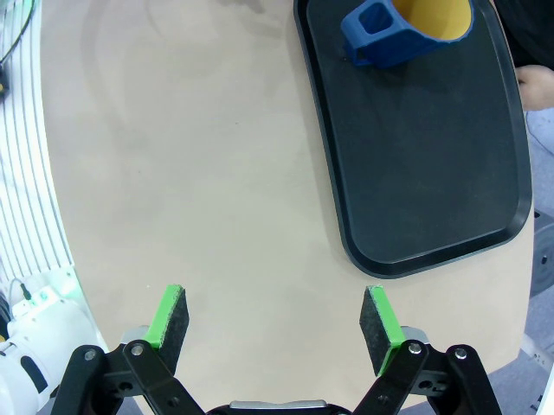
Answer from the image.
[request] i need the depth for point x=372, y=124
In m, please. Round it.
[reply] about 0.30 metres
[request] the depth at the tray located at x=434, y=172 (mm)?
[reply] about 311 millimetres
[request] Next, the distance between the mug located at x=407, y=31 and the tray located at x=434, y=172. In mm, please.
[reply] about 177 millimetres
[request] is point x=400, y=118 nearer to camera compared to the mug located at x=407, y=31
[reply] no
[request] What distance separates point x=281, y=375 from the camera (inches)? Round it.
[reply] about 14 inches
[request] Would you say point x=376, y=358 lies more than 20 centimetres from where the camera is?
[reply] no
